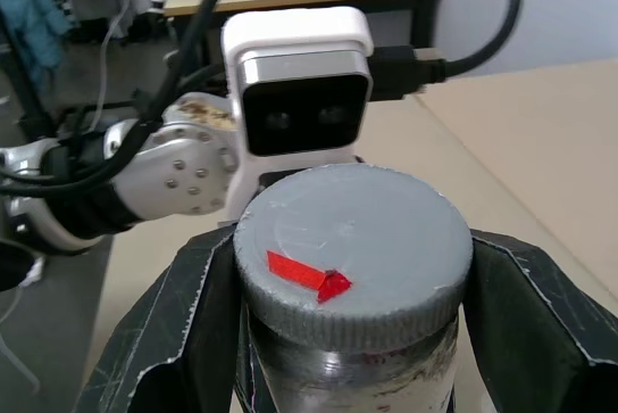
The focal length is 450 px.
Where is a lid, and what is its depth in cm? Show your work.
Position in the image: (372, 223)
Endpoints: (236, 258), (470, 258)
Apparent size = 470 - 236 = 234 px
True size ~ 4.4 cm
Depth = focal length * true size / apparent size = 450 * 4.4 / 234 = 8.5 cm
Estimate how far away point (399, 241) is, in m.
0.087
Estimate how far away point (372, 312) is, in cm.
7.4
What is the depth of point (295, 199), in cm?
9.8
